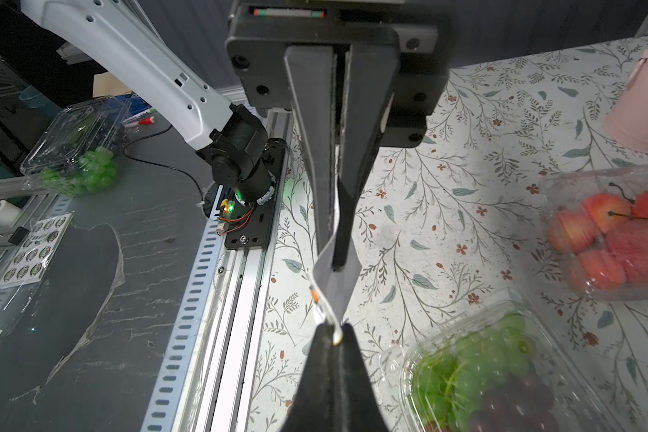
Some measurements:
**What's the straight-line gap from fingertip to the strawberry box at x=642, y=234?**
35.0 centimetres.

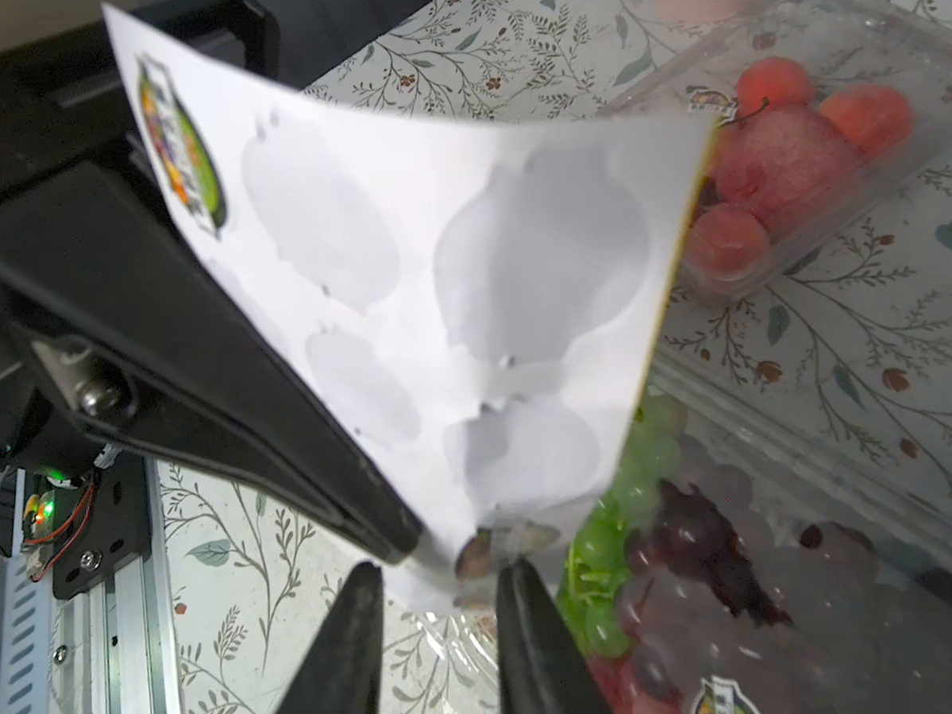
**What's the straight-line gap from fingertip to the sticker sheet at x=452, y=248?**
6.9 centimetres.

